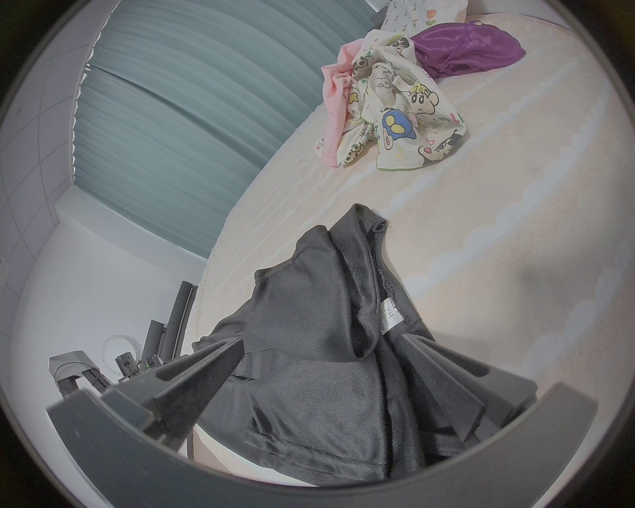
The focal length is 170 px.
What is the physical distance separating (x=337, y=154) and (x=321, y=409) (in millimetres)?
301

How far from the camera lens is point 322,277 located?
150 millimetres

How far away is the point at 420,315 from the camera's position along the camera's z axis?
9.7 cm

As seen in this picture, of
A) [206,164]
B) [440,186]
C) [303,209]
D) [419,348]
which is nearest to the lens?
[419,348]

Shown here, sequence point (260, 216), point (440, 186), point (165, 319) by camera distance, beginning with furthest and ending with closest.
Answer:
point (165, 319), point (260, 216), point (440, 186)

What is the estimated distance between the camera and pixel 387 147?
16.2cm

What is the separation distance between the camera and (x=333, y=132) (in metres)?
0.220

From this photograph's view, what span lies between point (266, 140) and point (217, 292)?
1.335 m

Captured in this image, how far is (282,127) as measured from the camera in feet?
3.940

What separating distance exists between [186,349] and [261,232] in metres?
0.689

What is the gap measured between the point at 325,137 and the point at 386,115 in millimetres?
139

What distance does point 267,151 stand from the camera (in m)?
1.343

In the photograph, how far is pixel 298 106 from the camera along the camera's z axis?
1082mm

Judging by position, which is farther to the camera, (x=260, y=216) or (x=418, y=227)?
(x=260, y=216)

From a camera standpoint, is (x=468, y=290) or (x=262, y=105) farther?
(x=262, y=105)

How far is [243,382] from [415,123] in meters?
0.364

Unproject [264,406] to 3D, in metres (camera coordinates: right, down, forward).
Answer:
(-0.053, 0.154, 0.134)

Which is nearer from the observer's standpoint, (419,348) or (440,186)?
(419,348)

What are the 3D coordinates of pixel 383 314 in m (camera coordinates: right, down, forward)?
(0.048, 0.043, 0.116)

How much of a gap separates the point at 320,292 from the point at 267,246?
22.2 cm

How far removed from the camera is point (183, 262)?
203.6 cm

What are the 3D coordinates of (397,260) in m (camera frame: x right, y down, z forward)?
(0.062, 0.004, 0.127)

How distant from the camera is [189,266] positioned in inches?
81.91
